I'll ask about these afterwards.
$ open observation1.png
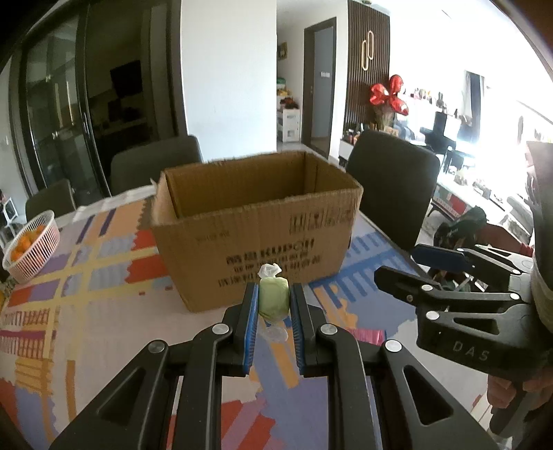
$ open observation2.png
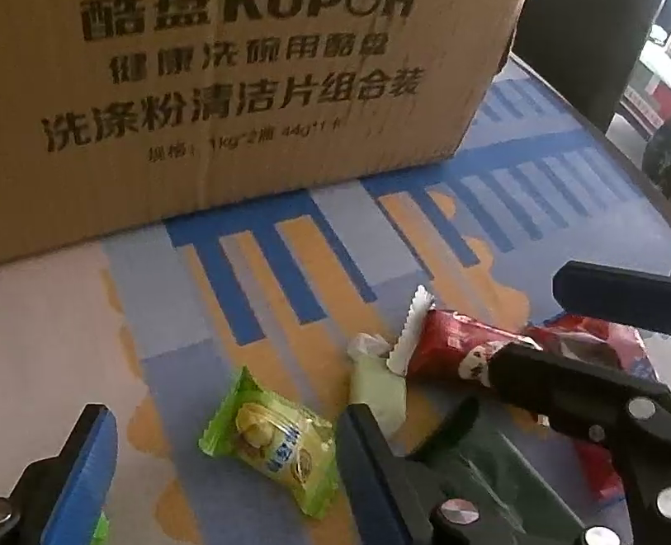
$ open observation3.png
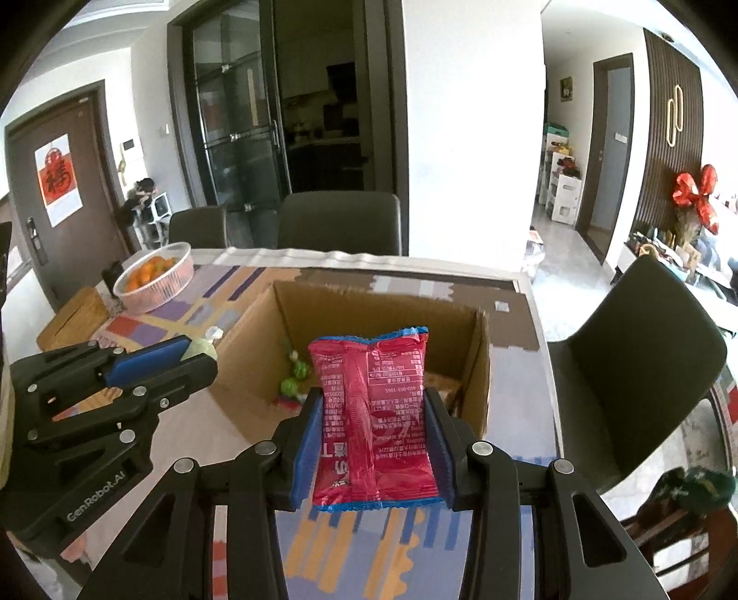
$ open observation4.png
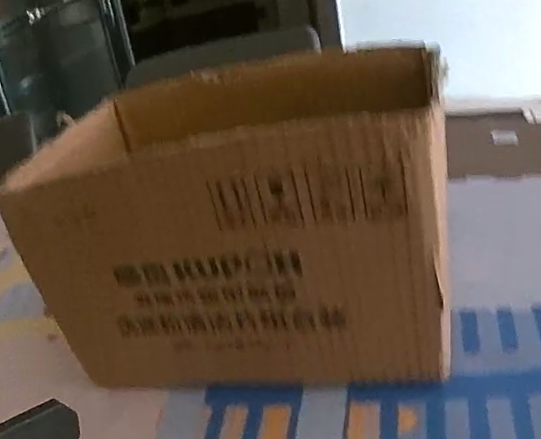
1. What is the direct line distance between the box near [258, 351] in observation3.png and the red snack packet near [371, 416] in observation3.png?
9.1 inches
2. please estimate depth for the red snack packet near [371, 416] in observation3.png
4.2 inches
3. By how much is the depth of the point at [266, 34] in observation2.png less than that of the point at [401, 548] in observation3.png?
3.1 inches
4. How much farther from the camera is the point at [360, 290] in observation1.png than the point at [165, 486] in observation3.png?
9.7 inches
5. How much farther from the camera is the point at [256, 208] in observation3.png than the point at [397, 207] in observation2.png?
58.6 inches
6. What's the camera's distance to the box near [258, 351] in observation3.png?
11.7 inches
